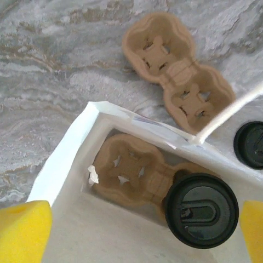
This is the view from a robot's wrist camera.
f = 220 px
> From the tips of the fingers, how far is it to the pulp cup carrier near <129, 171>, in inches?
Approx. 11.2 inches.
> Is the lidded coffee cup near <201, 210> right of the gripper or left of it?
Right.
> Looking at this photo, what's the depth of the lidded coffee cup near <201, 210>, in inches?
Approx. 9.8 inches.
